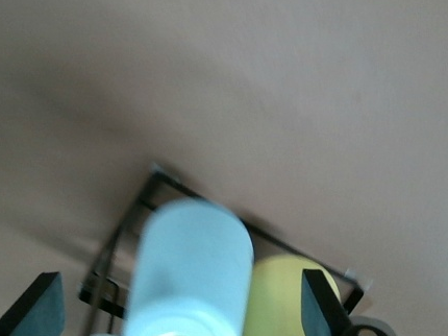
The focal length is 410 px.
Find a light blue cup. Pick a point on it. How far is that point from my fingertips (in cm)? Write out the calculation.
Where the fingertips would meet: at (184, 278), depth ≈ 16.4 cm
Light blue cup: at (191, 280), depth ≈ 21.3 cm
Ahead = object depth − fingertip depth = 21.3 − 16.4 = 4.9 cm
Right of the fingertips ≈ 0.1 cm
Down from the fingertips ≈ 1.9 cm
Distance = √(ahead² + right² + down²) = √(4.9² + 0.1² + 1.9²) = 5.3 cm
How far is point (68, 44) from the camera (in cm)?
31.1
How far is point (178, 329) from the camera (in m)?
0.199
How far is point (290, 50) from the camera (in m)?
0.329
